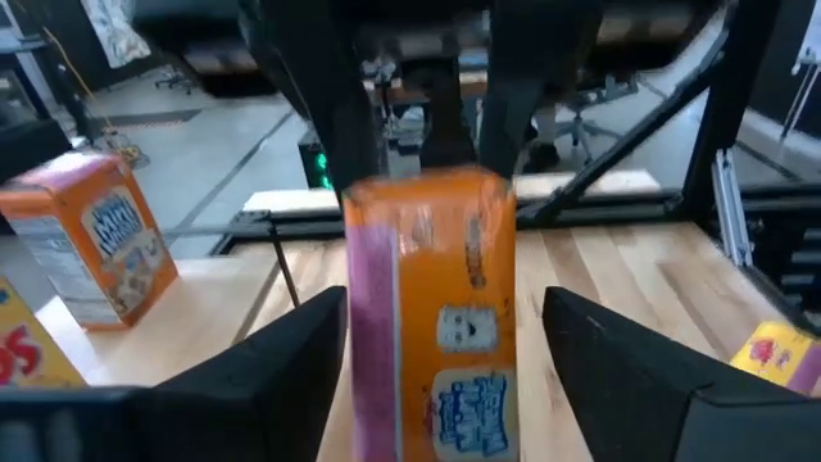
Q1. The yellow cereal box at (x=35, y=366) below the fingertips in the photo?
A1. yes

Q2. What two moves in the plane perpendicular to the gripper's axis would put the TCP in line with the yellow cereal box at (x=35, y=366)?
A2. left by 20.5 cm, down by 8.1 cm

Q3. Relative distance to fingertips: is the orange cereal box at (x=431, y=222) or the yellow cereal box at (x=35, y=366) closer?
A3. the orange cereal box

